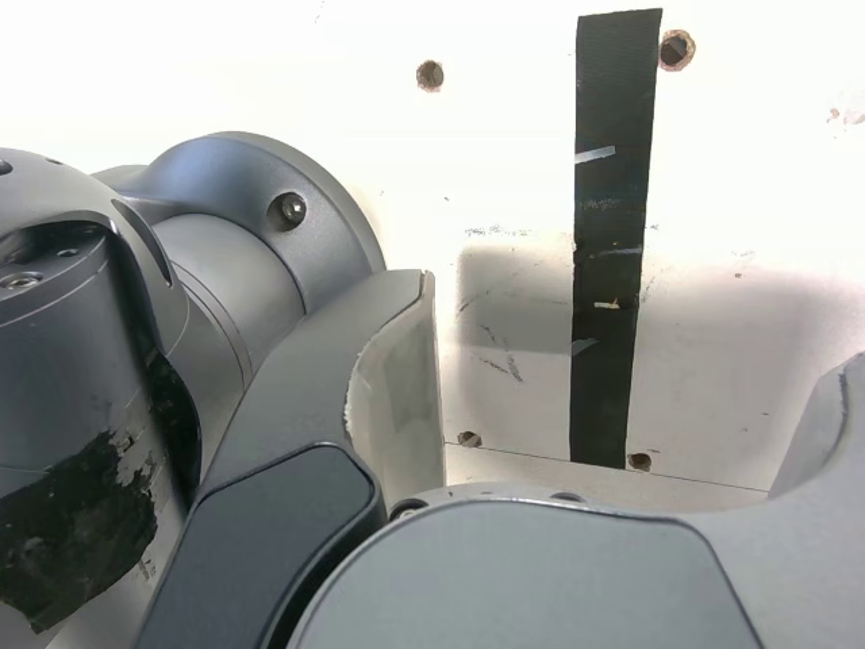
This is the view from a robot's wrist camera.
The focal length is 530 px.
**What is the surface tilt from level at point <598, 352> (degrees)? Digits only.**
1

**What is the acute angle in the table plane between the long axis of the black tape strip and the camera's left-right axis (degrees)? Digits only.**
83

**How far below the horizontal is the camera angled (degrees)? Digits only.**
55

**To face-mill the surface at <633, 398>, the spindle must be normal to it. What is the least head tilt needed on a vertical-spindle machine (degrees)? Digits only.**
0

